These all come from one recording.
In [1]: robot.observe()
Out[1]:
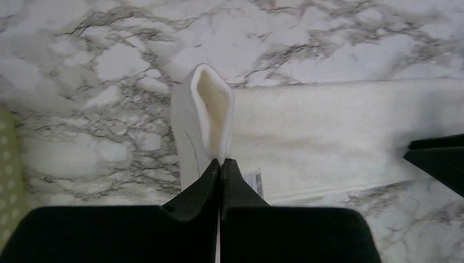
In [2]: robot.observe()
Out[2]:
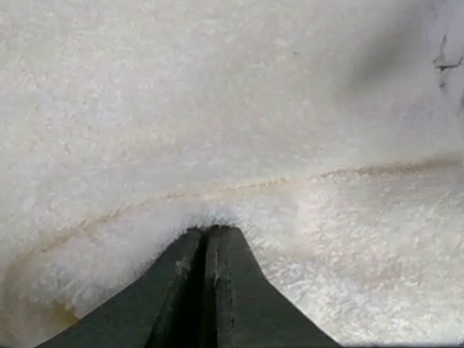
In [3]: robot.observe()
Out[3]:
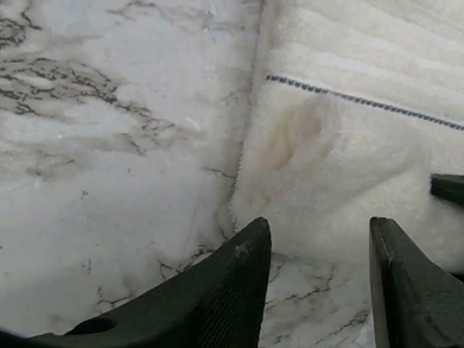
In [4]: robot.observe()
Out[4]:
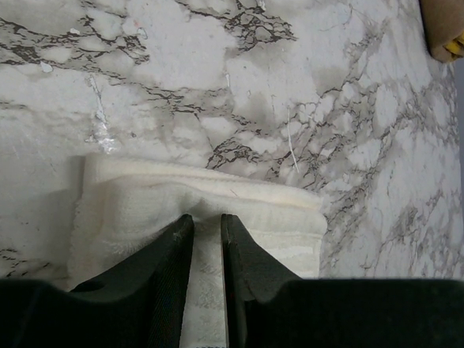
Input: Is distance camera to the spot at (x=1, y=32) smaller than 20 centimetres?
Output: Yep
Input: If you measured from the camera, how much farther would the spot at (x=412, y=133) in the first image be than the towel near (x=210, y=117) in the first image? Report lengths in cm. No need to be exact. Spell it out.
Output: Nineteen centimetres
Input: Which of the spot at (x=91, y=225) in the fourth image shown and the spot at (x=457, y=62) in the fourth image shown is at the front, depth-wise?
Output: The spot at (x=91, y=225) in the fourth image shown
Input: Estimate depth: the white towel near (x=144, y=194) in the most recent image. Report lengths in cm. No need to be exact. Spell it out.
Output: Thirteen centimetres
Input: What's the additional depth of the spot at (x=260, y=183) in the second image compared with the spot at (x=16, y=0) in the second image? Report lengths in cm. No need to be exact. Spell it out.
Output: Four centimetres
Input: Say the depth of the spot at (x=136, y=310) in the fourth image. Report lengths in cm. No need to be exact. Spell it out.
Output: Six centimetres
